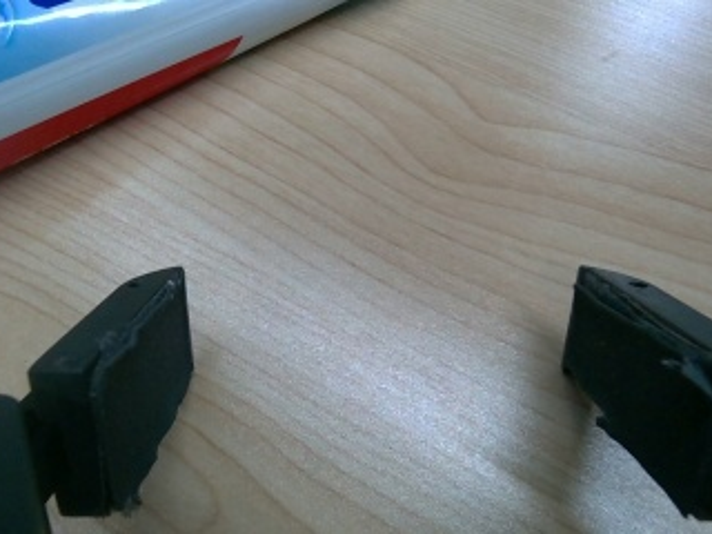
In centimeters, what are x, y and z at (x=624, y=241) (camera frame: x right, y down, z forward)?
(6.6, -0.6, 12.1)

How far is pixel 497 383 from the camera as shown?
0.339 feet

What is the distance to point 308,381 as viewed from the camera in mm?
102

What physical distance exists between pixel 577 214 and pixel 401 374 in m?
0.062

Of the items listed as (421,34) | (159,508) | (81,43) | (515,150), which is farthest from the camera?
(421,34)

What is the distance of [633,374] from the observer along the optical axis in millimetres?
73

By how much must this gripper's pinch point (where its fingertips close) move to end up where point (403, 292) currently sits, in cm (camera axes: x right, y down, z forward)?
(0.7, -0.1, 0.0)

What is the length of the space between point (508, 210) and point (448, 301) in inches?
1.22

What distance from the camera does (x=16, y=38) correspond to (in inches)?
4.23

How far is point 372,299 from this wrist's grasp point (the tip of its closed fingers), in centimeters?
0.1

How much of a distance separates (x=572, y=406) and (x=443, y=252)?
43 mm

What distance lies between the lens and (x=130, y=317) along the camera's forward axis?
70 mm

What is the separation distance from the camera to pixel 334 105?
14.1 centimetres

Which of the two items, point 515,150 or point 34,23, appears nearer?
point 34,23

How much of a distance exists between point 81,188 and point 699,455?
5.44 inches

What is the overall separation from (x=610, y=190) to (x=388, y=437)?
8.7cm

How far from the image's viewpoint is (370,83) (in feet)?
0.476

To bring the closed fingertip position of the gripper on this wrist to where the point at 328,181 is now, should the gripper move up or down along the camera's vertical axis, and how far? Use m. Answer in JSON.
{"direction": "up", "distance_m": 0.029}

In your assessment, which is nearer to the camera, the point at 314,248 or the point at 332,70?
the point at 314,248

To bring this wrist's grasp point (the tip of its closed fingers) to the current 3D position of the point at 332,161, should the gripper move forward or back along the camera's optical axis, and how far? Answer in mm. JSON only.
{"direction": "forward", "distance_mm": 18}

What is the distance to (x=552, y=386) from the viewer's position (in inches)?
4.08

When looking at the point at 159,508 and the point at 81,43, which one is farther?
the point at 81,43

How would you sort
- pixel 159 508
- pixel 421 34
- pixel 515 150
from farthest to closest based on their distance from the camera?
pixel 421 34 → pixel 515 150 → pixel 159 508

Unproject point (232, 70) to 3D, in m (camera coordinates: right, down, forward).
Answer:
(-0.038, -0.060, 0.147)

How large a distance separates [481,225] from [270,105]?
70 mm

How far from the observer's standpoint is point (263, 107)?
0.457 ft

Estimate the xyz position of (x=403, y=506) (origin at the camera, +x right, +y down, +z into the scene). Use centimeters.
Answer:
(0.9, 4.5, 9.2)
